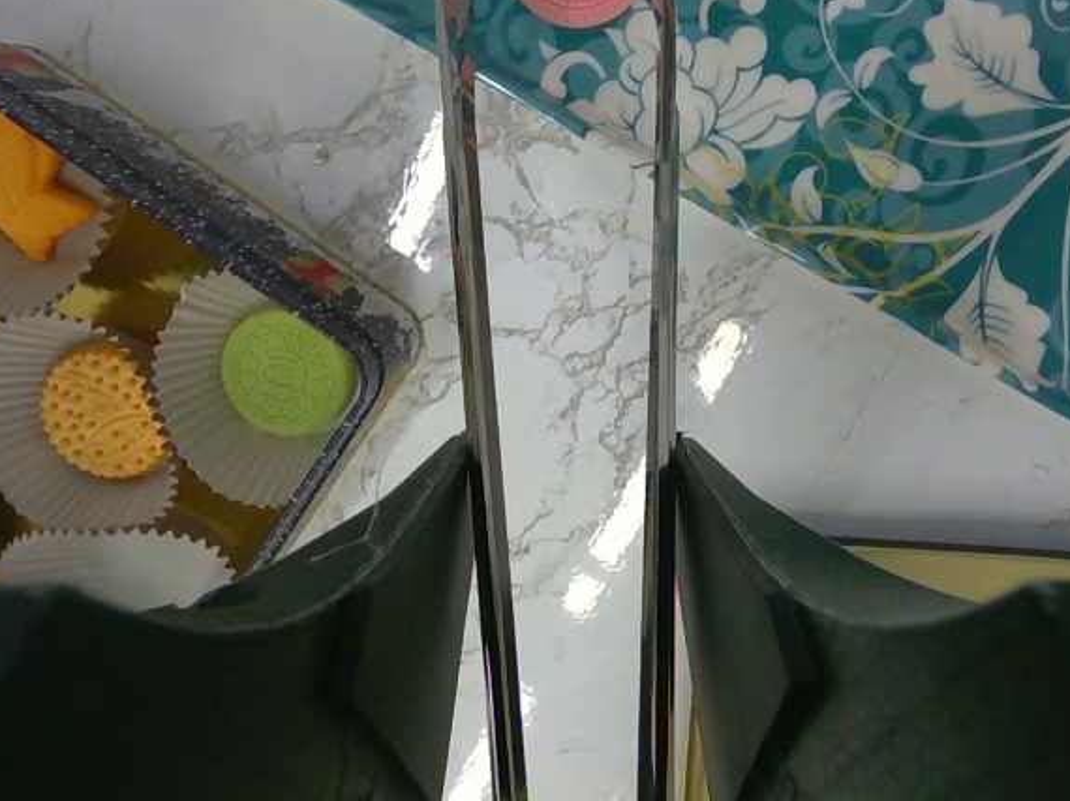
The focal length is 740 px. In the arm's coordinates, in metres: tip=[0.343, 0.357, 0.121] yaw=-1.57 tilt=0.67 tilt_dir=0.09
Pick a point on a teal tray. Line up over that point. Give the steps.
Teal tray: at (932, 89)
Where the gripper would land: (595, 351)
Error right in the image ≈ 0.103 m
Error up in the image ≈ 0.083 m
Image right, in the arm's axes = (cos(yaw), sin(yaw)) = (cos(-1.57), sin(-1.57)) = (0.001, -1.000)
Image up, in the arm's axes = (-sin(yaw), cos(yaw)) = (1.000, 0.001)
Move = error right × image right + error up × image up = 0.103 × (0.001, -1.000) + 0.083 × (1.000, 0.001) = (0.083, -0.103) m
Target = tip + move = (0.343, 0.357) + (0.083, -0.103) = (0.426, 0.254) m
Distance to move = √(0.083² + (-0.103)²) = 0.132 m
Lined up before moving (within 0.02 m)? 0.132 ≥ 0.02, so no
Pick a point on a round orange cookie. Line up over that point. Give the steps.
Round orange cookie: at (98, 415)
Where the gripper would land: (595, 351)
Error right in the image ≈ -0.170 m
Error up in the image ≈ -0.020 m
Image right, in the arm's axes = (cos(yaw), sin(yaw)) = (cos(-1.57), sin(-1.57)) = (0.001, -1.000)
Image up, in the arm's axes = (-sin(yaw), cos(yaw)) = (1.000, 0.001)
Move = error right × image right + error up × image up = -0.170 × (0.001, -1.000) + (-0.020) × (1.000, 0.001) = (-0.020, 0.170) m
Target = tip + move = (0.343, 0.357) + (-0.020, 0.170) = (0.323, 0.527) m
Distance to move = √((-0.020)² + 0.170²) = 0.171 m
Lined up before moving (within 0.02 m)? 0.171 ≥ 0.02, so no
